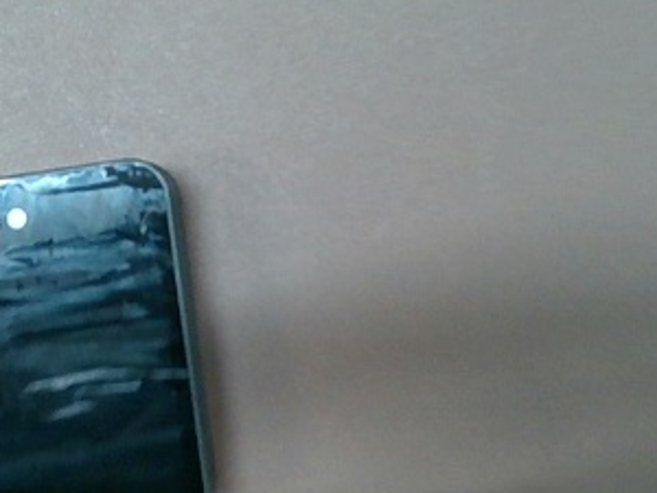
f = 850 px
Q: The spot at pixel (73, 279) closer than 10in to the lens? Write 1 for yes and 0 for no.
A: 1
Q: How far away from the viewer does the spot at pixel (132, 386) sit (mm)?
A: 202mm
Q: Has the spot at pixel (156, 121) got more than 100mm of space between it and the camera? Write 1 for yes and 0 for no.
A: 1
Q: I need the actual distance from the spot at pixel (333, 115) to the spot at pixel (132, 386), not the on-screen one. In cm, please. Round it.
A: 8cm
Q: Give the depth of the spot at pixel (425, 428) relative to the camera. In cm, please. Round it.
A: 22cm
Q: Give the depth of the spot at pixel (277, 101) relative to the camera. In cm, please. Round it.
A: 21cm
